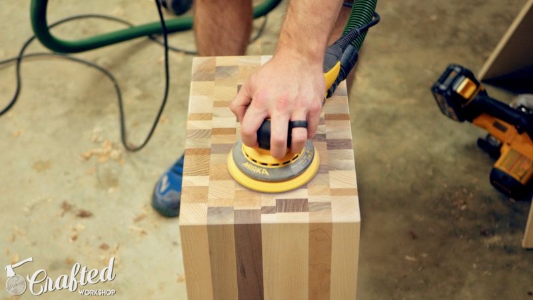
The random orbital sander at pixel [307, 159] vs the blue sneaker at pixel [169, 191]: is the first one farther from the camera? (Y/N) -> N
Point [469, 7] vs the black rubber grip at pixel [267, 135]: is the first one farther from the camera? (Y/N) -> Y
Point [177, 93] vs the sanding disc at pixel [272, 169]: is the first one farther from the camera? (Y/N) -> Y
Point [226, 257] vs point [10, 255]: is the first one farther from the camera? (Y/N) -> N
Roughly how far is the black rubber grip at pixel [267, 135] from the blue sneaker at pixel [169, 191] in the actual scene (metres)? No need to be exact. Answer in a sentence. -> Going straight from the black rubber grip at pixel [267, 135] to the blue sneaker at pixel [169, 191] covers 0.6 m.
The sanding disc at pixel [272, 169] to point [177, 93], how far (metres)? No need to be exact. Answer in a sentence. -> The sanding disc at pixel [272, 169] and point [177, 93] are 0.9 m apart.
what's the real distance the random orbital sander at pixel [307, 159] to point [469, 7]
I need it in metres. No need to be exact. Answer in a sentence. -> Between the random orbital sander at pixel [307, 159] and point [469, 7], the distance is 1.3 m.
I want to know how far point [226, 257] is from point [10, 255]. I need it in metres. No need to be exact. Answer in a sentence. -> Taking depth into account, point [226, 257] and point [10, 255] are 0.7 m apart.
